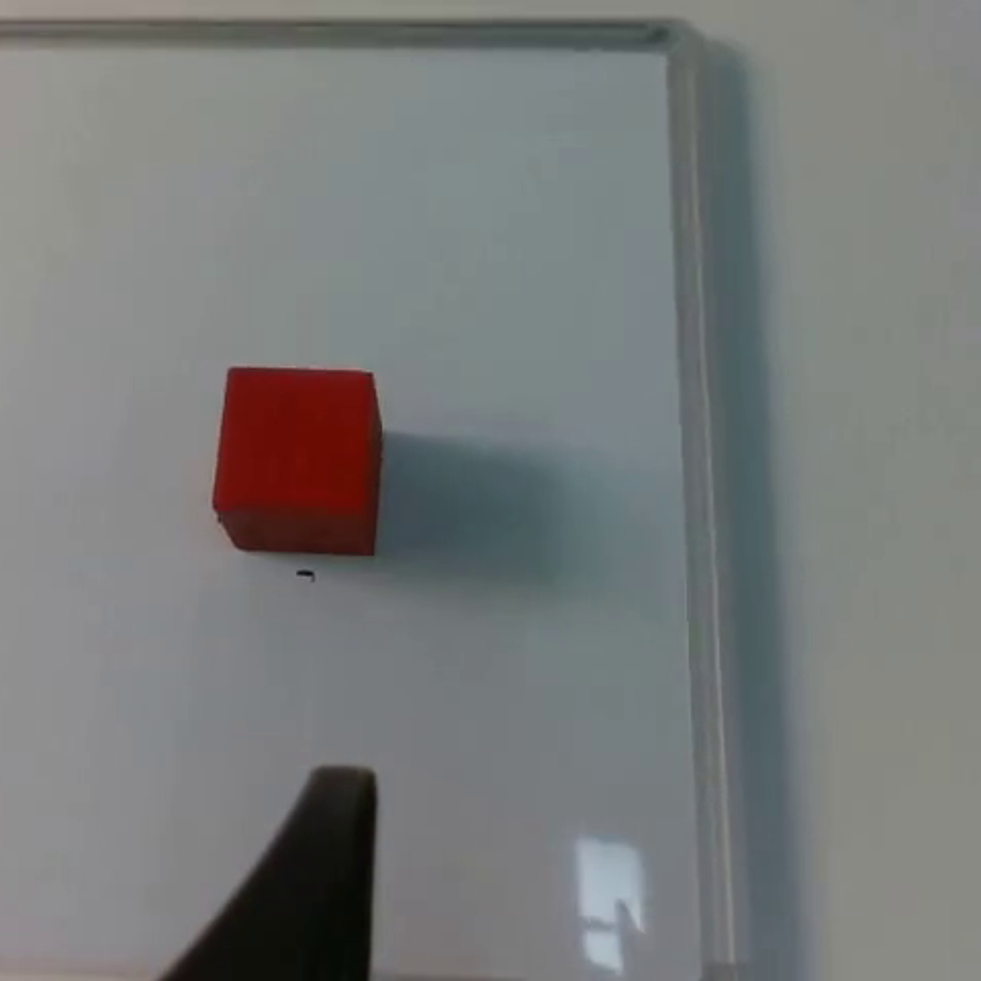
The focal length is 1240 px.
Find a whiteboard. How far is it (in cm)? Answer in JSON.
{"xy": [56, 706], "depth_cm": 42.6}
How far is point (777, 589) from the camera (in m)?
0.433
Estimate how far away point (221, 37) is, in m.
0.529
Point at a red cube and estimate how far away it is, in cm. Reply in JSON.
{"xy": [297, 479], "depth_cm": 39.4}
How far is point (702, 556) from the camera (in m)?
0.434
